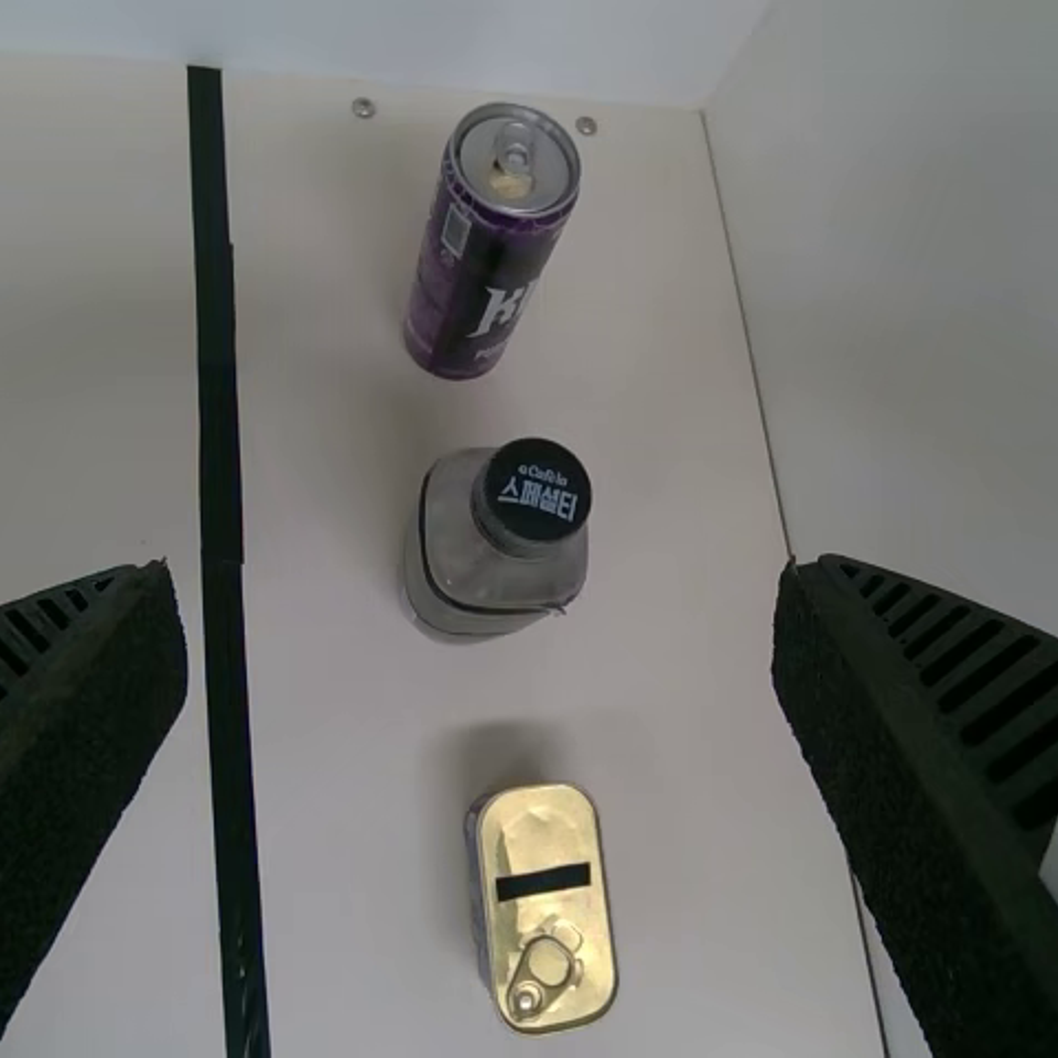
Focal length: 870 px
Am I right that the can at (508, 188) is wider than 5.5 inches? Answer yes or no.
no
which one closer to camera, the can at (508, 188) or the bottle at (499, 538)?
bottle
